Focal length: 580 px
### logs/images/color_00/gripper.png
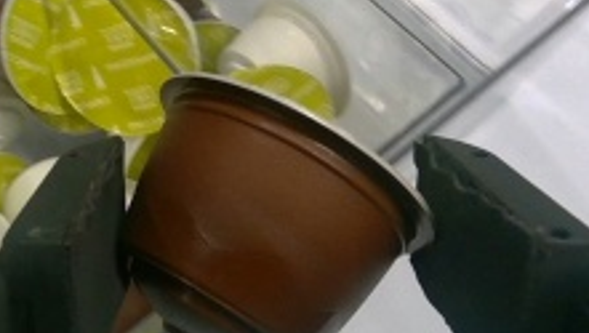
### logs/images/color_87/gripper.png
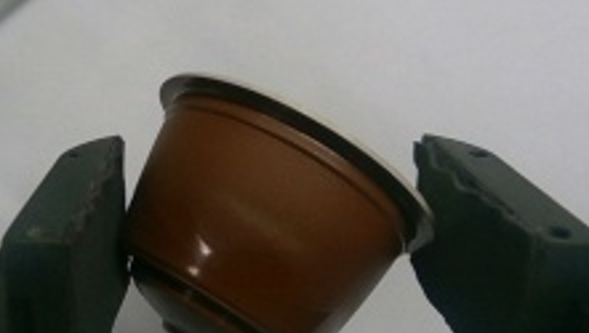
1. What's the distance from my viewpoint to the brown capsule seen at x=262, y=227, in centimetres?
7.0
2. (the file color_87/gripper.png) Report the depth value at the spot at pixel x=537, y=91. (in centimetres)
20.6
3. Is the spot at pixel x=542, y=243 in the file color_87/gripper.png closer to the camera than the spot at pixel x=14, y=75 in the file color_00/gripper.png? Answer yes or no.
yes
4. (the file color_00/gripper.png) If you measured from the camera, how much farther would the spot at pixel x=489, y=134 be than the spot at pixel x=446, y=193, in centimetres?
21.9
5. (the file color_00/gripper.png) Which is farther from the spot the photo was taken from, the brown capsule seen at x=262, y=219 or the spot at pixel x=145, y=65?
spot at pixel x=145, y=65
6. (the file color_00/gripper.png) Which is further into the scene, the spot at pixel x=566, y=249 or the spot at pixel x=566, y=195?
spot at pixel x=566, y=195
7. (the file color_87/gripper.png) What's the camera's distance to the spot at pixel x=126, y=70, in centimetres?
17.3
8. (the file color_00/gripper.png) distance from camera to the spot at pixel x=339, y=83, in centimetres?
20.6
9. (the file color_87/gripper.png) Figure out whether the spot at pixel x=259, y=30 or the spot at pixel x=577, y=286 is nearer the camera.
spot at pixel x=577, y=286
